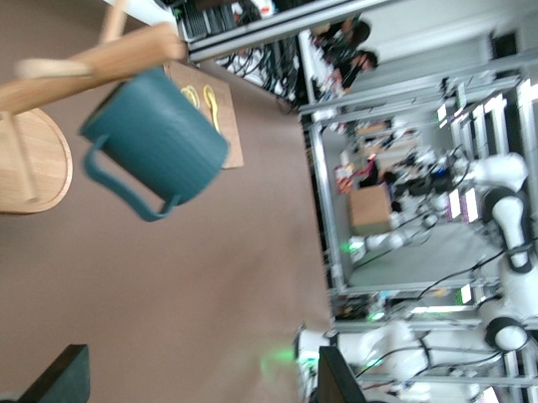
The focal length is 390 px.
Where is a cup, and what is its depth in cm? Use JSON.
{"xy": [163, 143], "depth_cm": 27.8}
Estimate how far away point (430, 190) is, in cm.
118.1
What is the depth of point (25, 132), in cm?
46.7
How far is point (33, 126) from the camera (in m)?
0.478
